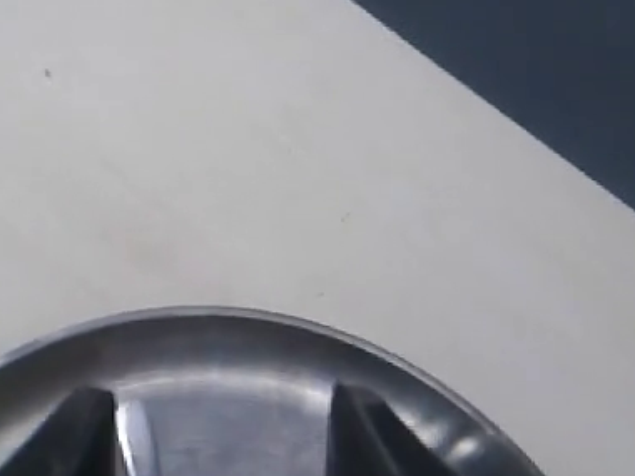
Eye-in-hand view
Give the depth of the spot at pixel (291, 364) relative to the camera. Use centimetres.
The spot at pixel (291, 364) sits about 27.1 centimeters away.
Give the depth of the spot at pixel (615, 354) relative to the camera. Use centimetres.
The spot at pixel (615, 354) sits about 32.1 centimeters away.
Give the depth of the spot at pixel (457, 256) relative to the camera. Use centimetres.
The spot at pixel (457, 256) sits about 32.2 centimeters away.
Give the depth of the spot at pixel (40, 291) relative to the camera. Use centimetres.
The spot at pixel (40, 291) sits about 26.7 centimeters away.
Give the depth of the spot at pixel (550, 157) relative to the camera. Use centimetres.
The spot at pixel (550, 157) sits about 35.8 centimeters away.
